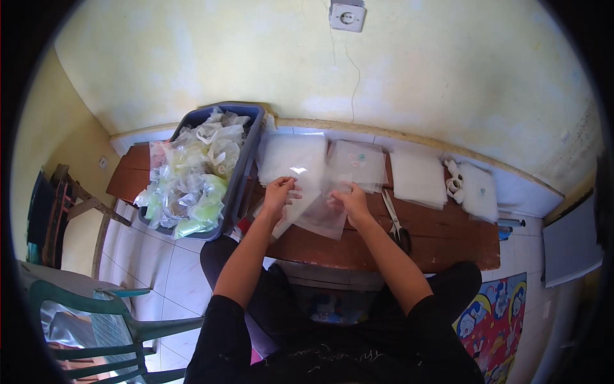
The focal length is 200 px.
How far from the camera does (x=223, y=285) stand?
33.7cm

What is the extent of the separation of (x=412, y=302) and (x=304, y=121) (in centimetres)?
65.7

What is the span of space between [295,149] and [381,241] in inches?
17.40

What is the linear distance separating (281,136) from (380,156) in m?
0.368

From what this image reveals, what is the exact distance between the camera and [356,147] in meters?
0.677

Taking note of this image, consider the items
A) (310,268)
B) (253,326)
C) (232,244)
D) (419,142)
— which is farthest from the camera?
(310,268)

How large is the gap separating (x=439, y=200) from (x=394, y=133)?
0.294 metres

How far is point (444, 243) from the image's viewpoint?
517mm

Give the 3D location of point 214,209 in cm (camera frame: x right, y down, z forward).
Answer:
(-23.3, 2.5, 44.0)

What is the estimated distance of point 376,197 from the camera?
0.605 meters

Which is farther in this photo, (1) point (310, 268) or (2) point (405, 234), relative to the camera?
(1) point (310, 268)

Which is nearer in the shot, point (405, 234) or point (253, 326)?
point (253, 326)

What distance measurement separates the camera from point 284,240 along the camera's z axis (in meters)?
0.558

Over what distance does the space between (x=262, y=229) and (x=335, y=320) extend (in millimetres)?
550

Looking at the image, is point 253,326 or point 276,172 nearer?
point 253,326

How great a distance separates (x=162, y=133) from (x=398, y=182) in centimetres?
111.0

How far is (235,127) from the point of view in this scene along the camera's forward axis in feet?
1.875

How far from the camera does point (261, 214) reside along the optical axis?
17.47 inches

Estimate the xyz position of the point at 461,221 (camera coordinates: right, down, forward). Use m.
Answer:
(0.546, 0.078, 0.546)

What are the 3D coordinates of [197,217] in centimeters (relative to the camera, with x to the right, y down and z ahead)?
(-26.6, 4.3, 41.0)

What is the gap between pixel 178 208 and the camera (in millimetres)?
429

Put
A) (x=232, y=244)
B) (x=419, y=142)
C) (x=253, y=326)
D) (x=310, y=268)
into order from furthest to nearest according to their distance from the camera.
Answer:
1. (x=310, y=268)
2. (x=419, y=142)
3. (x=232, y=244)
4. (x=253, y=326)

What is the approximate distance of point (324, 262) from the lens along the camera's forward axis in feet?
1.741
